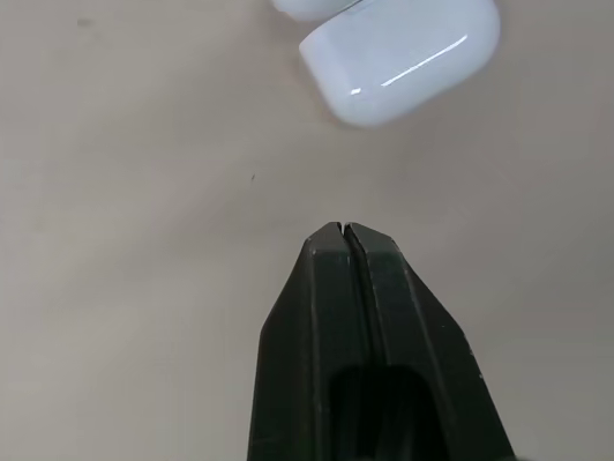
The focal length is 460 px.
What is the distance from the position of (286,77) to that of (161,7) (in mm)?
42

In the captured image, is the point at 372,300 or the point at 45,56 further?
the point at 45,56

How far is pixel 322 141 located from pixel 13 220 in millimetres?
103

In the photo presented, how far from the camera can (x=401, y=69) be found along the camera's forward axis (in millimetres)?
113

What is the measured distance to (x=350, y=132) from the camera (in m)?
0.127

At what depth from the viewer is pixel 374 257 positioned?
0.248 ft

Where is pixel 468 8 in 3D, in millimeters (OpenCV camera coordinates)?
(40, -55, 110)

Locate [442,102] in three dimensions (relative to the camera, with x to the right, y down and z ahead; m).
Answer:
(0.037, -0.035, 0.122)

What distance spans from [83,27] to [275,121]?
6.4 centimetres

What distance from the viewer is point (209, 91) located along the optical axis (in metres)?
0.130

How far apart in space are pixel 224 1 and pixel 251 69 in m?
0.021

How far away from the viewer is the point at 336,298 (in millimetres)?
68

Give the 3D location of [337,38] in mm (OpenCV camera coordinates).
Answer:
(8, -49, 114)

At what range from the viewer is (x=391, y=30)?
112mm

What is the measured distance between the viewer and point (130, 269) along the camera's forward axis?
141mm

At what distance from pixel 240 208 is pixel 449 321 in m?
0.080

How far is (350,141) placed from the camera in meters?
0.127

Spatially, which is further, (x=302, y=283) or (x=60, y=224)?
(x=60, y=224)

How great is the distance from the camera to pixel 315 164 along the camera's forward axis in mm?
130

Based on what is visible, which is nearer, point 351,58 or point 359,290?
point 359,290
